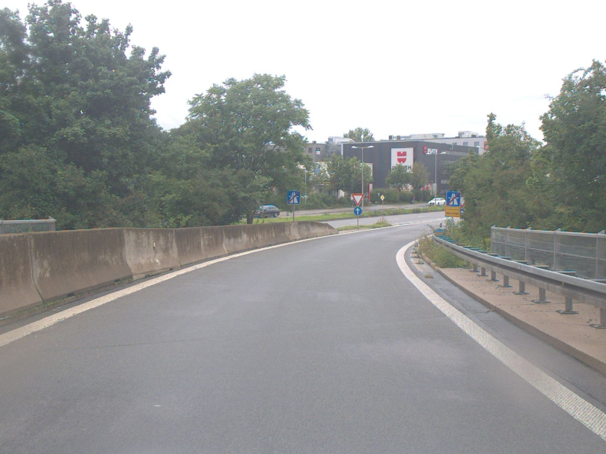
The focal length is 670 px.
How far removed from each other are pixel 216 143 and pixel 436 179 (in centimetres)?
1333

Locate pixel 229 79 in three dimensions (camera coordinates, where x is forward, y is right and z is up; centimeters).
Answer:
(4074, -451, 863)

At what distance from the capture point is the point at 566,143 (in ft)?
53.6

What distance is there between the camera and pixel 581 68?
646 inches

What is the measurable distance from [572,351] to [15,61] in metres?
15.9

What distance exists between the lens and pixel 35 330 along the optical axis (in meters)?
8.42

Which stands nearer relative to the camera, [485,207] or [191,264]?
[191,264]

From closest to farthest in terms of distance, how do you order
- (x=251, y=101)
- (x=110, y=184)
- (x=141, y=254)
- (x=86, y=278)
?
(x=86, y=278) < (x=141, y=254) < (x=110, y=184) < (x=251, y=101)

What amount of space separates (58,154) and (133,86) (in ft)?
12.4

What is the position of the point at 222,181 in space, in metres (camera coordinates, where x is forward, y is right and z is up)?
(33.15, -4.02, 2.17)

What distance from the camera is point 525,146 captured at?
3249 centimetres

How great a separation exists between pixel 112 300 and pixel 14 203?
570cm

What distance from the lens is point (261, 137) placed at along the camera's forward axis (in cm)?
4448

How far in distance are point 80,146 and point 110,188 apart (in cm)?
197

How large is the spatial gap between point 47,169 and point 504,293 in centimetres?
1064

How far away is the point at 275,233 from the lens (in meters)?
33.0

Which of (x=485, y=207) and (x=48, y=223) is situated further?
(x=485, y=207)

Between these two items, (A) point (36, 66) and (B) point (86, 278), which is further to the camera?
(A) point (36, 66)

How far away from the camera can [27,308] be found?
9181 millimetres

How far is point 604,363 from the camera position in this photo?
23.2 feet

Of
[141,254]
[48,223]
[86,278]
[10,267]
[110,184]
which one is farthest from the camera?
[110,184]

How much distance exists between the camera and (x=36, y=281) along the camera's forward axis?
9818 millimetres

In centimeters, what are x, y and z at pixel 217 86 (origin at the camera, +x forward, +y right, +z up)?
(3989, -514, 802)
